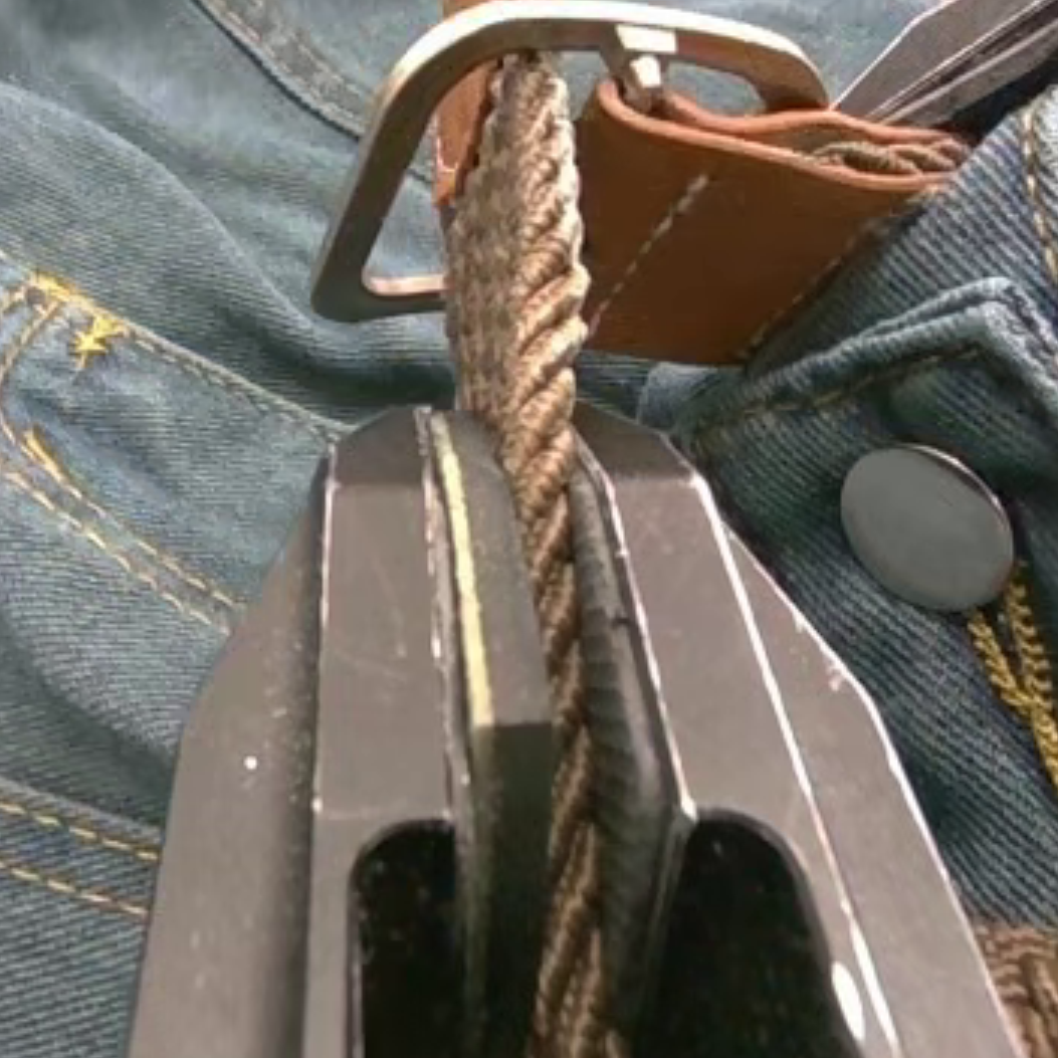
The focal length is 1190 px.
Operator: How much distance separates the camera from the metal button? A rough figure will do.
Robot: 103 millimetres
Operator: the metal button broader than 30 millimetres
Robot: no
